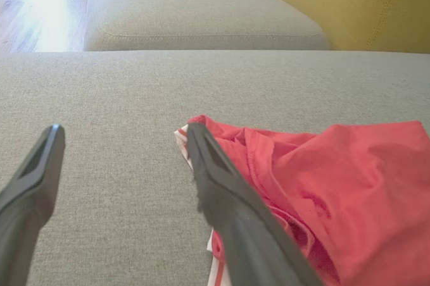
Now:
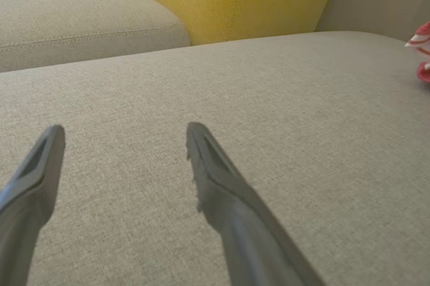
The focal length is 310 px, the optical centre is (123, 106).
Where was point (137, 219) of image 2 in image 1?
[271, 114]
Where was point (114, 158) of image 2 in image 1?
[261, 92]
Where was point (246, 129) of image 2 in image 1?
[347, 95]
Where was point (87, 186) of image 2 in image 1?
[247, 99]
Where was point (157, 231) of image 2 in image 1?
[280, 120]
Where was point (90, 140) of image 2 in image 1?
[248, 83]
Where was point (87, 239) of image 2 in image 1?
[246, 115]
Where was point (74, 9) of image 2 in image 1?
[234, 15]
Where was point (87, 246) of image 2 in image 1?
[246, 117]
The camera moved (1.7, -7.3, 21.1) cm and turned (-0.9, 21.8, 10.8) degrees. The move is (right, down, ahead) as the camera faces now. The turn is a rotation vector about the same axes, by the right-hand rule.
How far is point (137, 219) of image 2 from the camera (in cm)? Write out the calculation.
In image 1: (271, 114)
Lens distortion: small
With the camera's turn undone = (271, 114) rotated by (0.9, -21.8, -10.8) degrees = (142, 94)
Disparity in y = 94 - 219 = -125 px
Pixels from centre = 94 - 106 = -12 px
Depth = (focal length · move down - pixels from centre · move ahead) / disparity = (310 · (-7.3) - (-12) · 21.1) / (-125) = (-2263 - (-253.2)) / (-125) = -2009.8 / (-125) = 16.1 cm
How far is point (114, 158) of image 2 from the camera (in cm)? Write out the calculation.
In image 1: (261, 92)
Lens distortion: small
With the camera's turn undone = (261, 92) rotated by (0.9, -21.8, -10.8) degrees = (131, 76)
Disparity in y = 76 - 158 = -82 px
Pixels from centre = 76 - 106 = -30 px
Depth = (focal length · move down - pixels from centre · move ahead) / disparity = (310 · (-7.3) - (-30) · 21.1) / (-82) = (-2263 - (-633)) / (-82) = -1630 / (-82) = 19.9 cm
